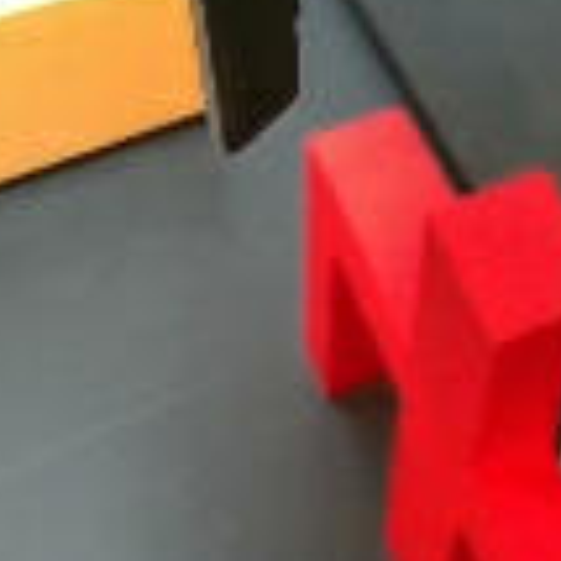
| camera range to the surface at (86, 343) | 28.4 cm |
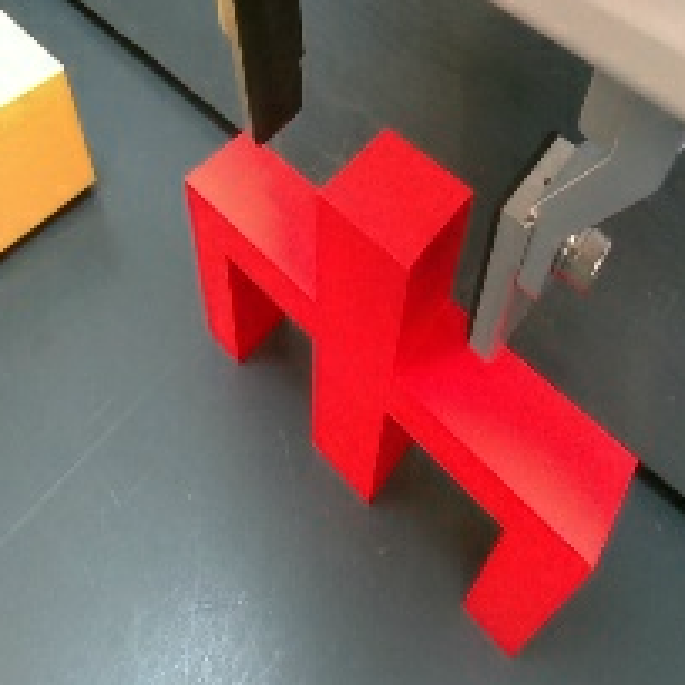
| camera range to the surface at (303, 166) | 27.1 cm |
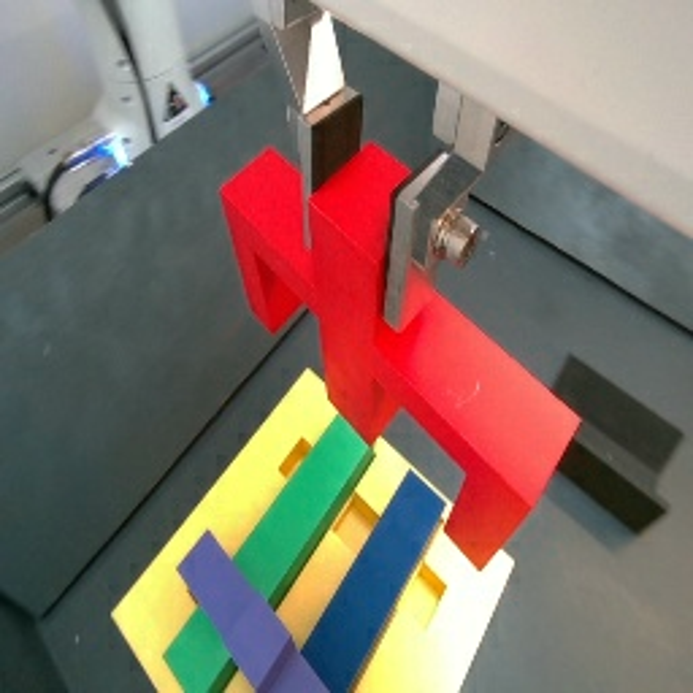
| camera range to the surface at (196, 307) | 45.1 cm |
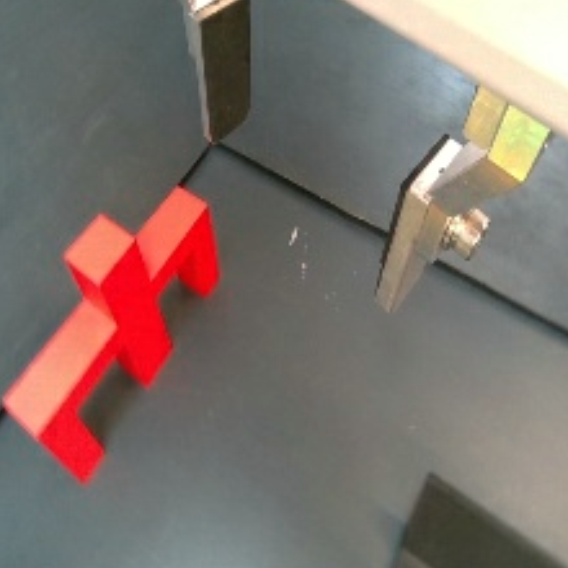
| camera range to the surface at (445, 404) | 29.7 cm |
